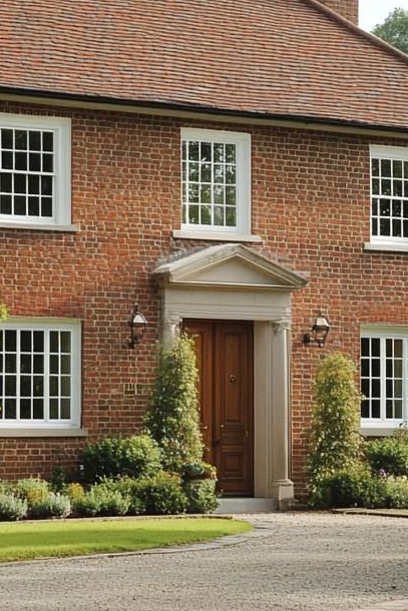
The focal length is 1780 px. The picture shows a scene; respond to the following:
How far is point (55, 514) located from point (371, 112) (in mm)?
8392

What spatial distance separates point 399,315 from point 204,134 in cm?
427

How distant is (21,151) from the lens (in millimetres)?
24436

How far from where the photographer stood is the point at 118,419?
24.8 meters

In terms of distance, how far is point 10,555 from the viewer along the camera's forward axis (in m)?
17.6

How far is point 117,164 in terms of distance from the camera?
2519 centimetres

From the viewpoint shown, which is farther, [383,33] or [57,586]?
[383,33]

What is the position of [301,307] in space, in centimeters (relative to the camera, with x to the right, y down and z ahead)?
(144, 2, 2655)

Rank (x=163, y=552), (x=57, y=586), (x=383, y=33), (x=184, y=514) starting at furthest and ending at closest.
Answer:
(x=383, y=33)
(x=184, y=514)
(x=163, y=552)
(x=57, y=586)

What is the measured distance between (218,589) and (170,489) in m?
8.97

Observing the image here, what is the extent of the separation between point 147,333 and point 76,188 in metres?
2.28

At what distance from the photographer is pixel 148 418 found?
24815mm

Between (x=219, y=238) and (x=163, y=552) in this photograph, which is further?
(x=219, y=238)

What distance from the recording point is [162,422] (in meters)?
24.7

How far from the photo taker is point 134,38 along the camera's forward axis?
86.2 feet

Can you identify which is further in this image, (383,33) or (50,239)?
(383,33)

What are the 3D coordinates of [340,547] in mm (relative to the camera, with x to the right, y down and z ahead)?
(1419, 2521, 18682)

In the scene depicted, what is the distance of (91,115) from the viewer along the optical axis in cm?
2496

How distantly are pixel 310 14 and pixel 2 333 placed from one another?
8.37 meters

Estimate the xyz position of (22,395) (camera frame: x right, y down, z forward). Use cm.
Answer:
(-249, 123, 2441)

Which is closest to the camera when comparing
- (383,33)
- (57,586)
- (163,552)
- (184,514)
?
(57,586)

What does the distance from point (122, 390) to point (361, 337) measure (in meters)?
4.39

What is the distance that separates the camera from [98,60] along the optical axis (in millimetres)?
25379
